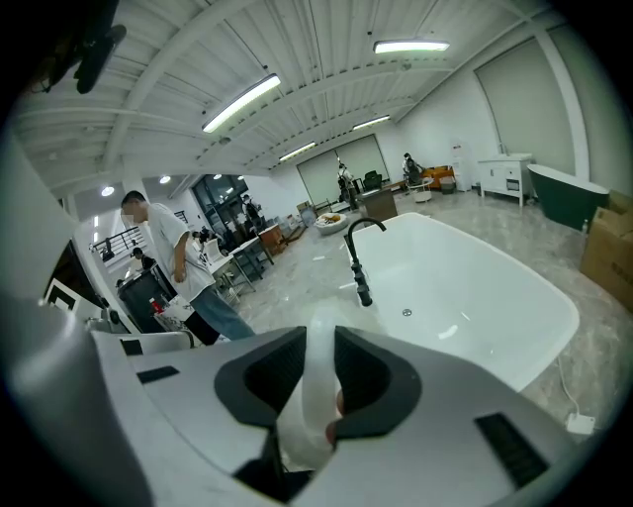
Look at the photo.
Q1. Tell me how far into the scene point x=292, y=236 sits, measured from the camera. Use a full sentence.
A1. Looking through the camera, point x=292, y=236 is about 5.04 m away.

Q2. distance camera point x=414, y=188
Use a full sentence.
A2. The depth of point x=414, y=188 is 3.30 m.

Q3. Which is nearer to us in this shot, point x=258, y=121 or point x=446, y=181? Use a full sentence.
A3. For point x=258, y=121 versus point x=446, y=181, closer to the camera is point x=258, y=121.

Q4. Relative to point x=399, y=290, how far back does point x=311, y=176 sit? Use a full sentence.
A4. Behind point x=399, y=290, at a greater camera distance, sits point x=311, y=176, by 4.30 m.

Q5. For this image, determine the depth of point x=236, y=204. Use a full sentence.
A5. The camera sees point x=236, y=204 at a depth of 5.92 m.

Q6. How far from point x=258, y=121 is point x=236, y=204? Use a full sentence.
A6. Going straight from point x=236, y=204 to point x=258, y=121 covers 4.76 m.

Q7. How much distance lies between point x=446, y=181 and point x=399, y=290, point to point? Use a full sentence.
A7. Taking depth into account, point x=446, y=181 and point x=399, y=290 are 3.72 m apart.

